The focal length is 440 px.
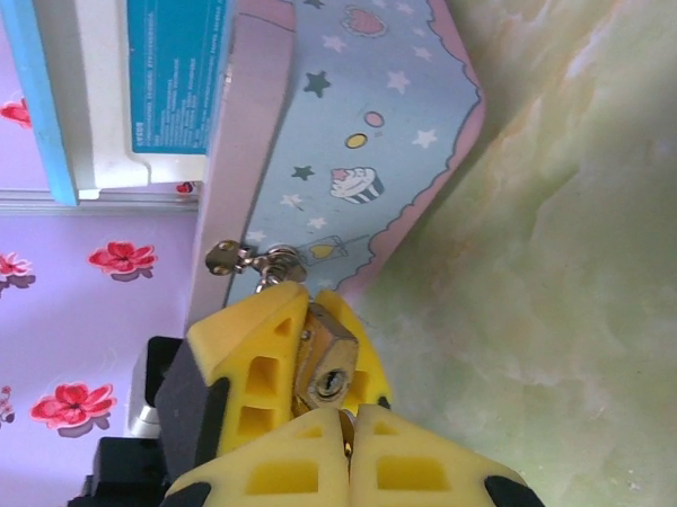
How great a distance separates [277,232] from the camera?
16.2 centimetres

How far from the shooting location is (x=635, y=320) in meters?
0.114

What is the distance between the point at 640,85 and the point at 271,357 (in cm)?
12.1

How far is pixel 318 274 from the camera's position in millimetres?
189

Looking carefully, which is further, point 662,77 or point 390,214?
point 390,214

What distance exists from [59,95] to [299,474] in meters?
0.334

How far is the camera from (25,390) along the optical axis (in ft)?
2.261

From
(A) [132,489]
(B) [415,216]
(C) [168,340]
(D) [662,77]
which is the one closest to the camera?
(D) [662,77]

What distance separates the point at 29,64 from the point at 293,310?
0.267 m

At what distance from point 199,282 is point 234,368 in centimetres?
7.1

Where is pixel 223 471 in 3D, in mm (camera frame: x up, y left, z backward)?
(-33, 18, -66)

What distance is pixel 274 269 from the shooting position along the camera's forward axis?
170 millimetres

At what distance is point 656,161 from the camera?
109 millimetres

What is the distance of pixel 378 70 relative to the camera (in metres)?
0.131

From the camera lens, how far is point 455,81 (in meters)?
0.138

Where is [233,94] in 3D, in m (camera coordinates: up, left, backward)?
(0.044, 0.029, -0.120)

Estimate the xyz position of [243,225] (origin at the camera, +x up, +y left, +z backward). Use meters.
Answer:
(0.010, 0.034, -0.158)

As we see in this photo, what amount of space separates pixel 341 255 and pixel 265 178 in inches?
2.03

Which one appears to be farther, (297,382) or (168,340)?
(168,340)

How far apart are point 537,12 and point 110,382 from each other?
80.5 centimetres

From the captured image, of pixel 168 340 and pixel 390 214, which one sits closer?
pixel 390 214

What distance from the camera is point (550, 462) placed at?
140 millimetres

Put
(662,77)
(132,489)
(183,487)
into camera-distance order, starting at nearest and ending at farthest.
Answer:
(183,487)
(662,77)
(132,489)
